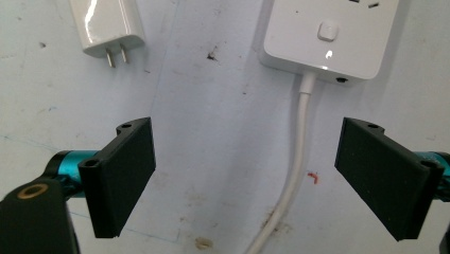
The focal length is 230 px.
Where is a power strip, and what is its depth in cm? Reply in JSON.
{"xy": [327, 34], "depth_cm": 16.5}
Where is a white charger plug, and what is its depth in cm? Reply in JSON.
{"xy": [106, 18], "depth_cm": 17.8}
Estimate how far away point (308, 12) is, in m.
0.167
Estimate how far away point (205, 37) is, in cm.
20.1
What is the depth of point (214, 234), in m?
0.205
